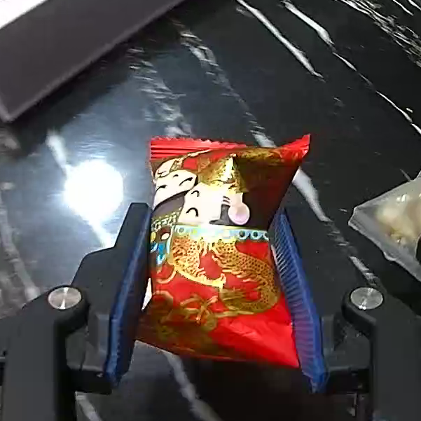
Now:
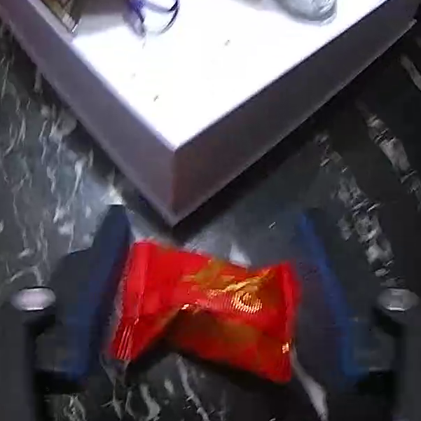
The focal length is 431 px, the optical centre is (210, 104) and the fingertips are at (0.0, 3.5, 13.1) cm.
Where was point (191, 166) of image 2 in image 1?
[9, 66]
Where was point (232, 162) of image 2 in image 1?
[56, 70]
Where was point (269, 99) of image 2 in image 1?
[74, 13]
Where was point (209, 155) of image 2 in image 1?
[26, 58]
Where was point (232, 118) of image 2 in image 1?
[37, 25]
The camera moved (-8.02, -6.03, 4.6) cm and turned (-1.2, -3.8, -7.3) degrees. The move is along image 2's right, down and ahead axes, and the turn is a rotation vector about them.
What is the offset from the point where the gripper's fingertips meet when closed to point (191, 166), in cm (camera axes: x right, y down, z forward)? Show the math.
Same point in image 1: (9, 66)
Lens distortion: too large to triangulate
Depth ≈ 15.5 cm
Right of the camera = (x − centre x) × depth / focal length = (191 − 210) × 15.5 / 431 = -0.7 cm
Down from the camera = (y − centre y) × depth / focal length = (166 − 104) × 15.5 / 431 = 2.2 cm
Offset = (right, down, depth) − fingertips = (-0.7, 2.2, 15.5) − (0.0, 3.5, 13.1) = (-0.7, -1.3, 2.4) cm
Between the fingers? no
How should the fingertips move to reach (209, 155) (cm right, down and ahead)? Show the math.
Same point in image 1: (26, 58)
Lens distortion: too large to triangulate
Depth ≈ 16.1 cm
Right of the camera = (x − centre x) × depth / focal length = (209 − 210) × 16.1 / 431 = 0.0 cm
Down from the camera = (y − centre y) × depth / focal length = (155 − 104) × 16.1 / 431 = 1.9 cm
Offset = (right, down, depth) − fingertips = (0.0, 1.9, 16.1) − (0.0, 3.5, 13.1) = (0.0, -1.6, 3.0) cm
Between the fingers? no
